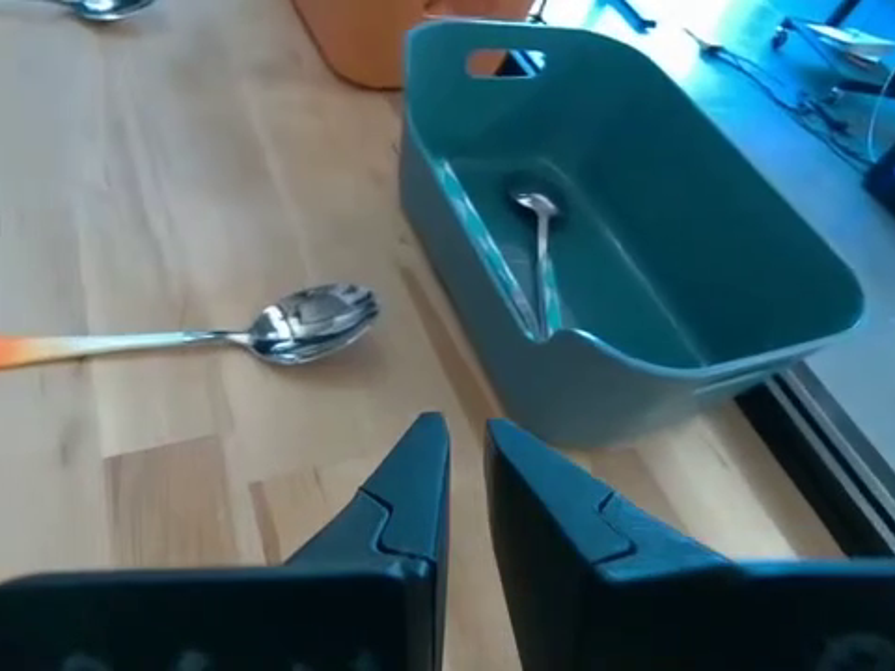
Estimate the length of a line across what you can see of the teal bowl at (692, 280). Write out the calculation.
Physical span ≈ 15.1 cm
Edges: (439, 280), (722, 136)
Span in pixels = sqrt((722 - 439)^2 + (280 - 136)^2) = 318 px
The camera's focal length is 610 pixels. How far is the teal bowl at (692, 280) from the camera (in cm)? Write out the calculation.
Depth = focal length * physical span / span in pixels = 610 * 15.1 / 318 = 29.0 cm
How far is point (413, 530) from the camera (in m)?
0.06
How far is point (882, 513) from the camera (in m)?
0.25
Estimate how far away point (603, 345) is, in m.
0.18
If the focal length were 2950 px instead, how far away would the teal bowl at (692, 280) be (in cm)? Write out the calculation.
Depth = focal length * physical span / span in pixels = 2950 * 15.1 / 318 = 140.1 cm
